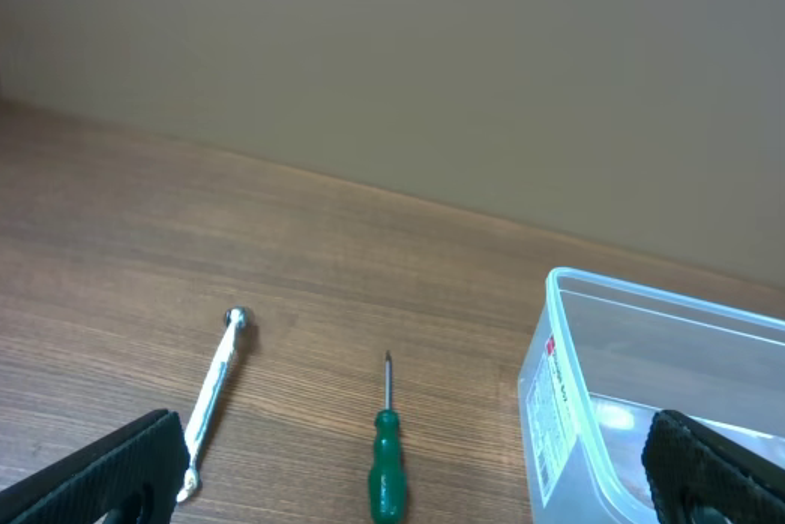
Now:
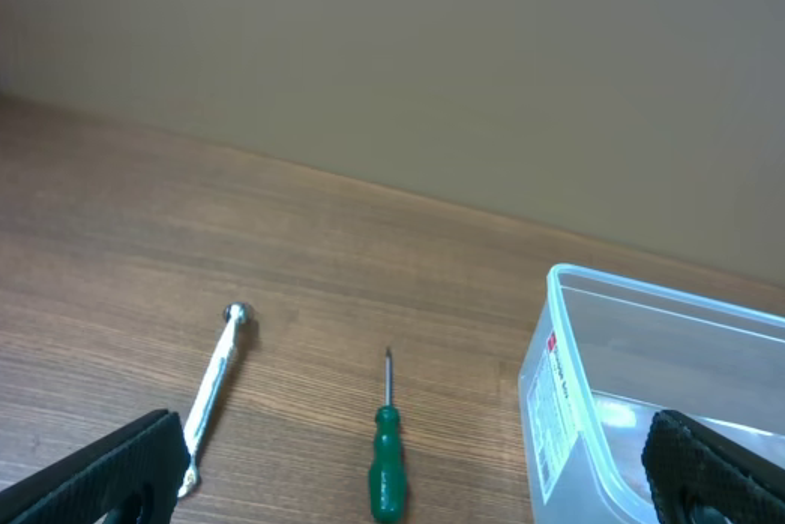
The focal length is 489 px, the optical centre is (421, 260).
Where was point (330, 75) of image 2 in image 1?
[330, 79]
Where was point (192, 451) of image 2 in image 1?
[193, 454]
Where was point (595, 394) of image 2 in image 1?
[593, 397]
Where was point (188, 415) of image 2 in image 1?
[188, 419]
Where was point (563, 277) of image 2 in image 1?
[562, 280]
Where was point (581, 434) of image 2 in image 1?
[580, 437]
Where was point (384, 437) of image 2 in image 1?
[384, 441]
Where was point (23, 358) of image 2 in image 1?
[23, 362]
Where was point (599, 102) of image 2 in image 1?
[598, 106]
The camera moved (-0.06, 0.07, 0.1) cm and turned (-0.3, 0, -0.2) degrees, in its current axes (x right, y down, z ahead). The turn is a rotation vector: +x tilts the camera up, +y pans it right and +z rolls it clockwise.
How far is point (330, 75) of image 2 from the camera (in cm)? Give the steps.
In image 1: (330, 79)
Lens distortion: small
Without the rotation = (330, 79) rotated by (0.3, 0, 0.2) degrees = (330, 76)
Shift in y = 76 − 75 = 1 px, too small to triangulate
Depth by eye ≈ 55.3 cm
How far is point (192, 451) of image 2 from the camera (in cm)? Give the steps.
In image 1: (193, 454)
Lens distortion: small
Without the rotation = (193, 454) rotated by (0.3, 0, 0.2) degrees = (193, 450)
Shift in x = 193 − 192 = 1 px, too small to triangulate
Depth by eye ≈ 25.7 cm
